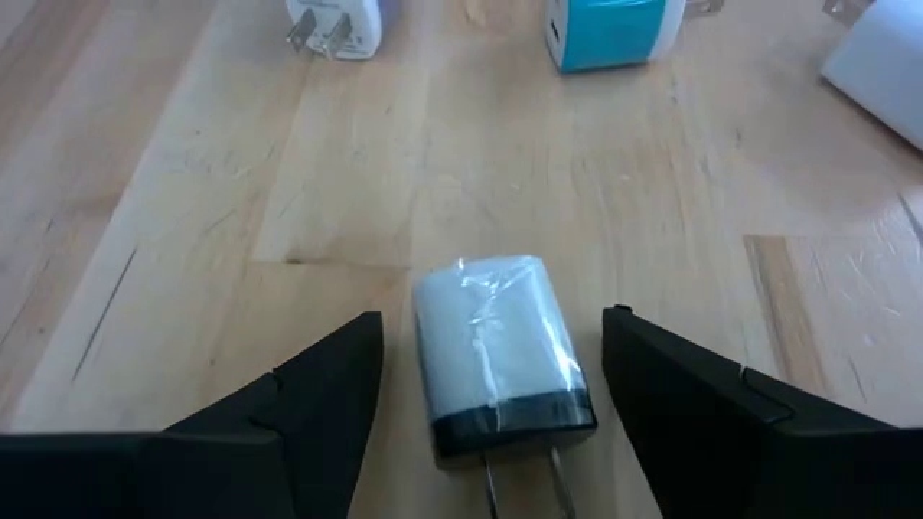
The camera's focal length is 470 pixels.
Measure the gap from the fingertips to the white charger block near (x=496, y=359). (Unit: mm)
25 millimetres
